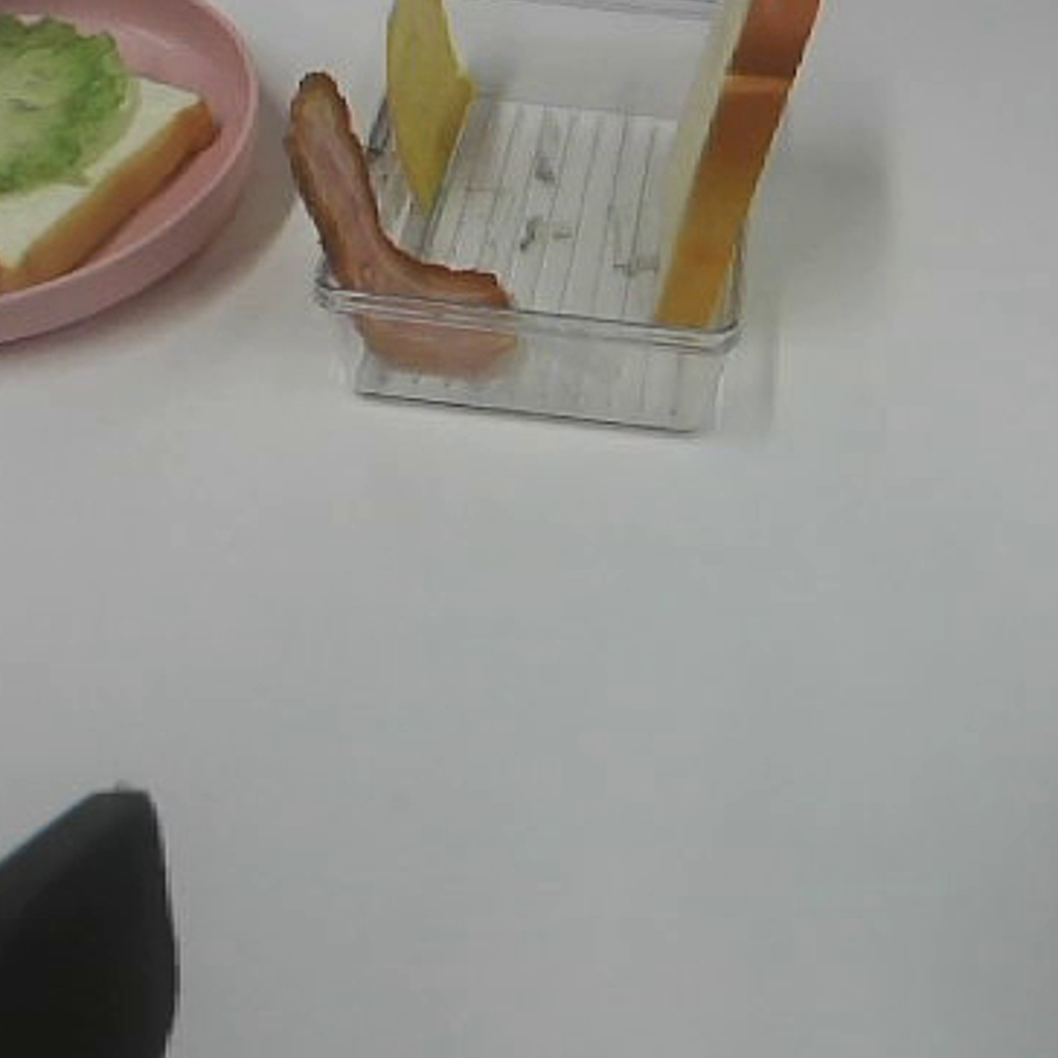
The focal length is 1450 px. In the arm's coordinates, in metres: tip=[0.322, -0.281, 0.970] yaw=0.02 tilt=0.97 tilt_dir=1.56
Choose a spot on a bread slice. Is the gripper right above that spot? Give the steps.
Bread slice: at (745, 68)
Where the gripper would land: below the picture
Gap right in the picture ≈ 0.054 m
Gap up in the picture ≈ 0.299 m
Picture right, in the arm's axes = (cos(yaw), sin(yaw)) = (cos(0.02), sin(0.02)) = (1.000, 0.020)
Picture up, in the arm's axes = (-sin(yaw), cos(yaw)) = (-0.020, 1.000)
Move = gap right * picture right + gap up * picture up = 0.054 * (1.000, 0.020) + 0.299 * (-0.020, 1.000) = (0.048, 0.300) m
Goal = tip + move = (0.322, -0.281) + (0.048, 0.300) = (0.370, 0.019) m
Length of the move = sqrt(0.048^2 + 0.300^2) = 0.304 m
Lined up (within 0.02 m)? 0.304 >= 0.02, so no
